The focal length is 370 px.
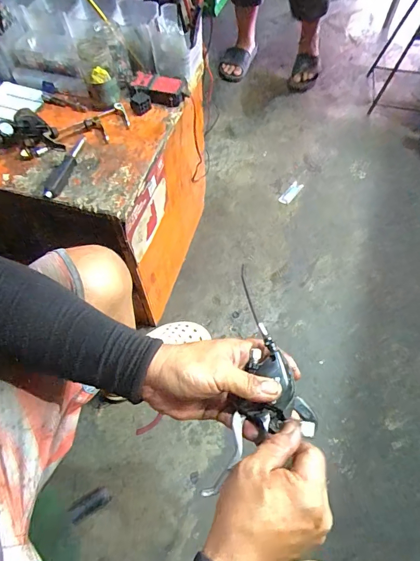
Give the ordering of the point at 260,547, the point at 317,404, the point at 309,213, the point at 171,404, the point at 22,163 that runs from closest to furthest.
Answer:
the point at 260,547
the point at 171,404
the point at 22,163
the point at 317,404
the point at 309,213

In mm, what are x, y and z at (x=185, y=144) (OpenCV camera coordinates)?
(-56, -310, 851)

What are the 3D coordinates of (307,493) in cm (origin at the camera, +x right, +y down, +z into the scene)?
(8.1, 17.6, 30.9)

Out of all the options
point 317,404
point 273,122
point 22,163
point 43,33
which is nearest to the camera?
point 22,163

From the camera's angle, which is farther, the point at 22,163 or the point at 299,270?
the point at 299,270

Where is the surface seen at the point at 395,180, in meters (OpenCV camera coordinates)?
(0.634, -0.341, 1.272)

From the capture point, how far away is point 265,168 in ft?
4.203

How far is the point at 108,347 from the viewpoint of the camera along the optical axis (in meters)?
0.382

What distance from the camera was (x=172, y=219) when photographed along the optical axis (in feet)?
2.988

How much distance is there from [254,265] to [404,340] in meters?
0.449

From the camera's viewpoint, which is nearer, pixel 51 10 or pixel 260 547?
pixel 260 547

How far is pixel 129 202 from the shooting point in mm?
617

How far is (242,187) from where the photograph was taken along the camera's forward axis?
1.237 metres

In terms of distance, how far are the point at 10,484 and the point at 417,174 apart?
1419 millimetres

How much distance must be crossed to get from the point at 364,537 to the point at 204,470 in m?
0.361

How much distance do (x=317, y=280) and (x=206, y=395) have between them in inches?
31.22

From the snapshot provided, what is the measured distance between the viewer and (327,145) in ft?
4.448

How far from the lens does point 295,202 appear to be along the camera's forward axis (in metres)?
1.221

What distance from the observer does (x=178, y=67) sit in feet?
2.419

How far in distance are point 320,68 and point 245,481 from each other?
1633 mm

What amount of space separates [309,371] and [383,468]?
264 millimetres

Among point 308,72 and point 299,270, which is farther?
point 308,72

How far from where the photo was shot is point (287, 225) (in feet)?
3.842
